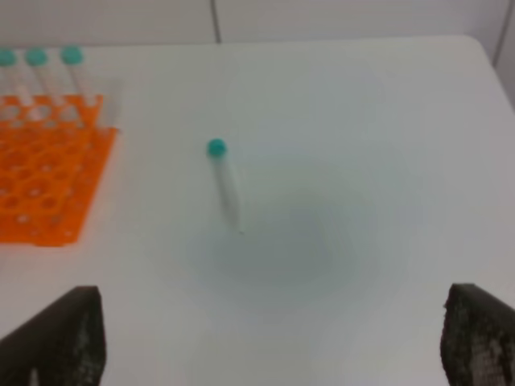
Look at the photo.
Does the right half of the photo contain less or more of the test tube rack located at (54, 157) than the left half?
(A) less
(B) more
(A) less

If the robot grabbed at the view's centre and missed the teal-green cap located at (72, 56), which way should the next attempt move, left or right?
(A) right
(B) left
(B) left

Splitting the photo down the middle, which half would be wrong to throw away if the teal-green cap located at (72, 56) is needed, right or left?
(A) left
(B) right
(A) left

